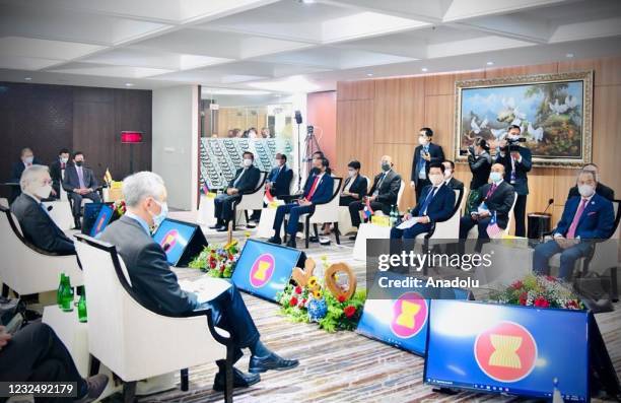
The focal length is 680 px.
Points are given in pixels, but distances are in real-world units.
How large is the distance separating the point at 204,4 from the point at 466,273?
4615mm

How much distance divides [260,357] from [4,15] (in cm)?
581

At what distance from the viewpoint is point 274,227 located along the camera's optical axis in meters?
10.9

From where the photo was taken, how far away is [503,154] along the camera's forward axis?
10.3 m

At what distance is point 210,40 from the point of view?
10.1 meters

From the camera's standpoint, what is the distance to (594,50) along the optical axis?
30.2 feet

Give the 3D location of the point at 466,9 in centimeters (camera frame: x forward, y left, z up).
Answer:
(696, -161, 198)

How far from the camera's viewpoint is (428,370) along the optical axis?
4551mm

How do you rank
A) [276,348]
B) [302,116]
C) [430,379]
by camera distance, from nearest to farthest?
[430,379], [276,348], [302,116]

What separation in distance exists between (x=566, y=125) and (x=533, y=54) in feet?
4.90

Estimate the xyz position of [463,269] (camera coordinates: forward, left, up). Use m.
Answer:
(8.99, -2.03, -0.91)

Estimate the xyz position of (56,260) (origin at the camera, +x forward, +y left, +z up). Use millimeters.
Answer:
(5875, 2212, -512)

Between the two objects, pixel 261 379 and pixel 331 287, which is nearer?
pixel 261 379

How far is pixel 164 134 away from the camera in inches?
659

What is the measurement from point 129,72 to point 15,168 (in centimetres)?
303

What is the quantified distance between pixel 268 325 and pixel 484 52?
536cm

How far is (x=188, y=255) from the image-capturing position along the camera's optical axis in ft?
29.5

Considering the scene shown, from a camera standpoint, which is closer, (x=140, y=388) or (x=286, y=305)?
(x=140, y=388)

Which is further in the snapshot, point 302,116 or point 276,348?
point 302,116

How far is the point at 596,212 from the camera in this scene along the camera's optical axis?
7117 mm

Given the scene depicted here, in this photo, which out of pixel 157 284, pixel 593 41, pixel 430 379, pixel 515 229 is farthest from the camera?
pixel 515 229

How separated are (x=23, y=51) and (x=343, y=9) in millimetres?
5699

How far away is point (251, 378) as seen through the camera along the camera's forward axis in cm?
474
